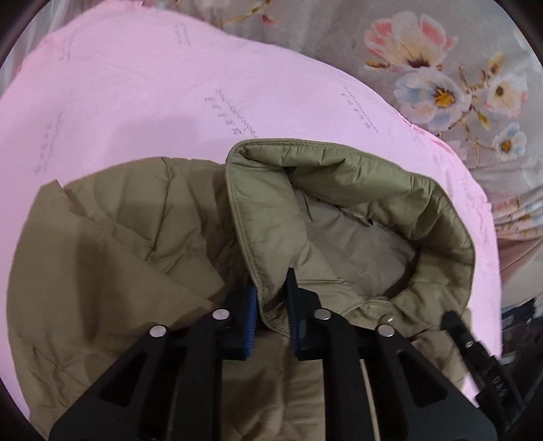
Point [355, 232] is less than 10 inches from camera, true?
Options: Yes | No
Yes
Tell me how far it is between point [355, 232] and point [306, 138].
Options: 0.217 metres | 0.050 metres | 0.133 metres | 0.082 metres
0.133 metres
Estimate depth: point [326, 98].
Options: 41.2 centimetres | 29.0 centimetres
29.0 centimetres
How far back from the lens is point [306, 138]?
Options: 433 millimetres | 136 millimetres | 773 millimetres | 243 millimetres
243 millimetres
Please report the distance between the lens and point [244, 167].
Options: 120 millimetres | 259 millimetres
120 millimetres
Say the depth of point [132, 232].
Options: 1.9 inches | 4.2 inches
4.2 inches
